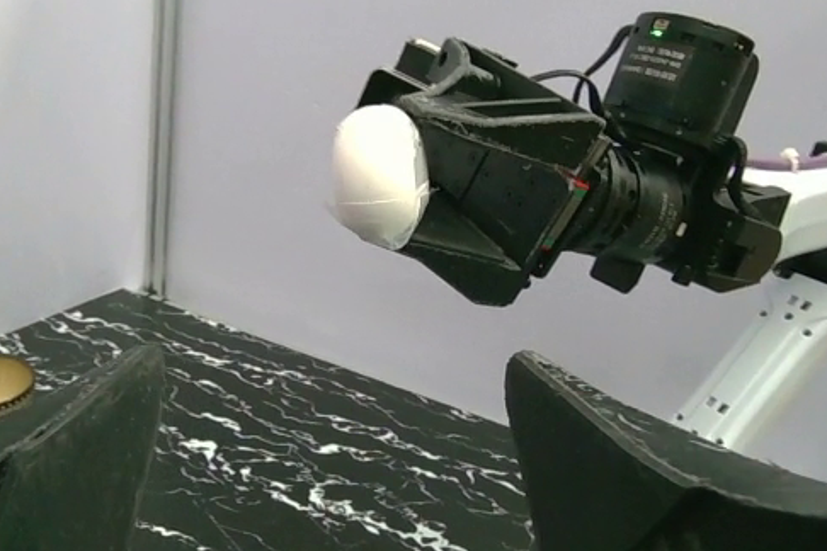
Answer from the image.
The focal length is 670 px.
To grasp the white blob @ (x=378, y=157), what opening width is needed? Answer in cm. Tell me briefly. Edge to edge, the white blob @ (x=378, y=157) spans 2.8 cm.
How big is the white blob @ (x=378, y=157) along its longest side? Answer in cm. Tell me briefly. Physically, the white blob @ (x=378, y=157) is about 4.1 cm in length.
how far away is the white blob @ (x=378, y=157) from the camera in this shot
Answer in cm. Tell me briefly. Measured from the camera, the white blob @ (x=378, y=157) is 18.5 cm away.
